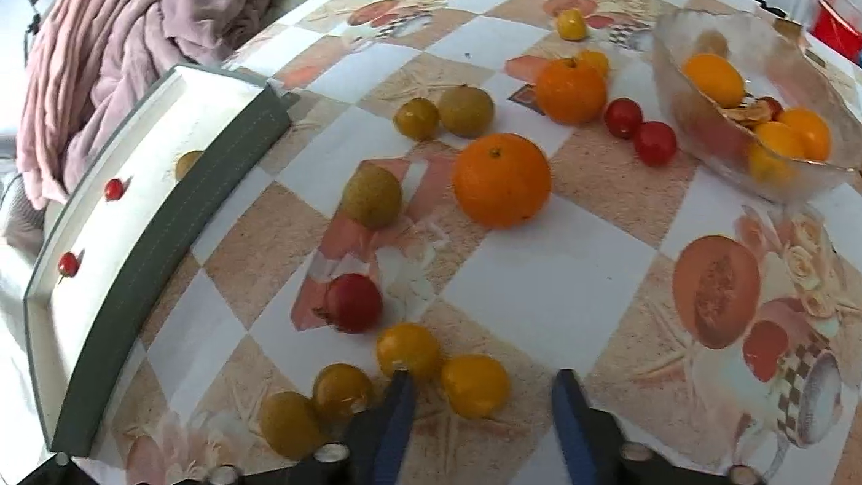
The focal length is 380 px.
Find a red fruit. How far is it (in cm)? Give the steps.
Pixel: (353, 302)
Edges: (339, 331), (367, 275)
Span in pixels = √((367 − 339)² + (331 − 275)²) = 63 px
True span ≈ 2.4 cm
Depth = focal length × true span / span in pixels = 380 × 2.4 / 63 = 14.5 cm
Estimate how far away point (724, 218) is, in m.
0.147
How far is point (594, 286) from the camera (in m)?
0.142
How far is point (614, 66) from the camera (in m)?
0.198
